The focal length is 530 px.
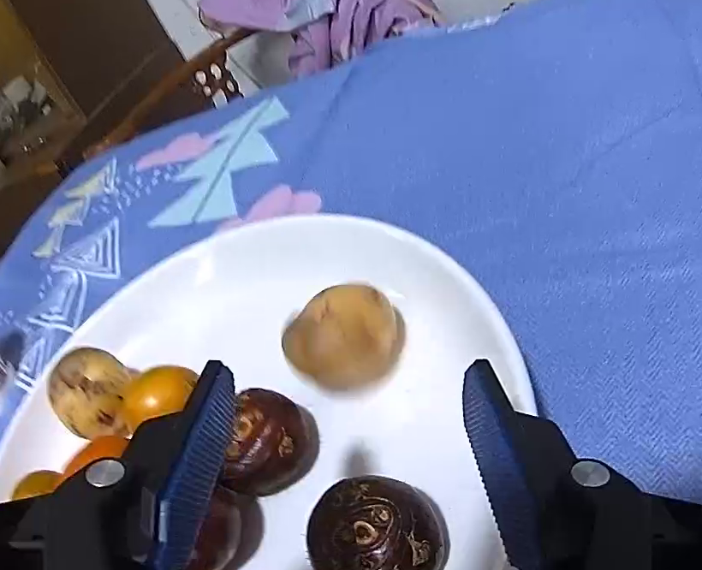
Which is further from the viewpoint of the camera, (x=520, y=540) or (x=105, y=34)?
(x=105, y=34)

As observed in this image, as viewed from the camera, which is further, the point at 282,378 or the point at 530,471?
the point at 282,378

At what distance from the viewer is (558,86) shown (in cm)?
28.8

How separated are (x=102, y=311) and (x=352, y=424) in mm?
161

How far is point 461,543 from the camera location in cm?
14.5

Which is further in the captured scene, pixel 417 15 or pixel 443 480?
pixel 417 15

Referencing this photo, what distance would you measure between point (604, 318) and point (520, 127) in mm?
138

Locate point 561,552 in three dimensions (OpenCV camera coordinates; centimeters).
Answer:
(3.1, 4.0, 6.7)

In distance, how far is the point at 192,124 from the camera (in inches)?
19.04

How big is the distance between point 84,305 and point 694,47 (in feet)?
1.486

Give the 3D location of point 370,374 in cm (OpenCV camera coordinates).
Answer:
(0.7, 3.4, 19.6)

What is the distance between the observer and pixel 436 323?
0.190 m

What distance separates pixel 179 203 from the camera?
14.96 inches

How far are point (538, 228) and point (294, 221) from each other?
113 mm

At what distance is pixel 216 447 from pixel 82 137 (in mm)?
1063

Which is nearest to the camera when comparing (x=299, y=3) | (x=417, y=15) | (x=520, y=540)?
(x=520, y=540)

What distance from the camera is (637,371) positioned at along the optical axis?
0.549ft

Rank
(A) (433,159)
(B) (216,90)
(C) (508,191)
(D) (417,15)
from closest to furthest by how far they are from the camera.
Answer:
(C) (508,191) < (A) (433,159) < (D) (417,15) < (B) (216,90)

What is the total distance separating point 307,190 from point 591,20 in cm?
24.0

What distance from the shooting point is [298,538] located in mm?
172

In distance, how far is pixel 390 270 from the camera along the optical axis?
0.211 m

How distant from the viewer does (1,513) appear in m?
0.069

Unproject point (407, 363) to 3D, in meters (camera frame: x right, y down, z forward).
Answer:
(0.021, 0.030, 0.198)
